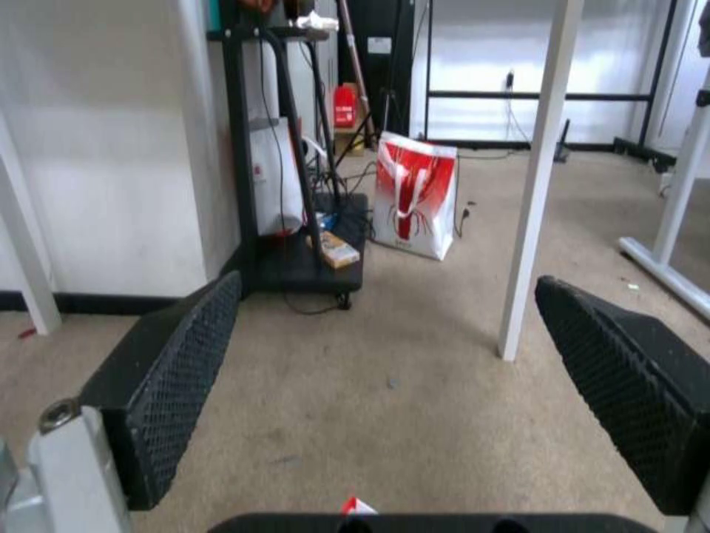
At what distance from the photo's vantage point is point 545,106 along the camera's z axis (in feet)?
2.273

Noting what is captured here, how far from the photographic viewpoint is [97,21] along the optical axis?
779 millimetres

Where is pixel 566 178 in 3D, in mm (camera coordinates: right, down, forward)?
(1299, -416, 2175)

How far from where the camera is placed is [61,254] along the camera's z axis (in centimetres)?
97.1

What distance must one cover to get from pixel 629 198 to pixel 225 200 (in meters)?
2.049

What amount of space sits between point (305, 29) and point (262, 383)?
2.229 ft

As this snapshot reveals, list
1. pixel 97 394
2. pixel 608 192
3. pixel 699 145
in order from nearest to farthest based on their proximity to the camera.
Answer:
pixel 97 394 < pixel 699 145 < pixel 608 192

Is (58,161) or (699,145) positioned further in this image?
(699,145)

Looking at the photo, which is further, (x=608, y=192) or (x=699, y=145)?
(x=608, y=192)

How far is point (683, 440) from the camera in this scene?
6.8 cm

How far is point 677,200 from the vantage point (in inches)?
44.43

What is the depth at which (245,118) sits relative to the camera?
95.7 centimetres

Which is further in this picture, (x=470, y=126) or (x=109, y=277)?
(x=470, y=126)

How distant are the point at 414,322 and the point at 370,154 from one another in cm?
161.4

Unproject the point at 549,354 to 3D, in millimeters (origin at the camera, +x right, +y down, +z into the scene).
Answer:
(491, 162, 893)

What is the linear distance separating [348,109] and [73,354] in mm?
1891

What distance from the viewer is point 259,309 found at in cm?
104.7

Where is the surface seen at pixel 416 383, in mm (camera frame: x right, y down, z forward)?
(142, 198, 824)

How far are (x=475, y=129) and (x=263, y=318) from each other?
230.1 centimetres

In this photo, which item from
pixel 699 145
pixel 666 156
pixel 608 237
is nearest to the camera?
pixel 699 145

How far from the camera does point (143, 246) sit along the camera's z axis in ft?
3.132

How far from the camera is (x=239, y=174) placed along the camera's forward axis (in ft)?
3.267

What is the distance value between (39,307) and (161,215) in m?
0.374
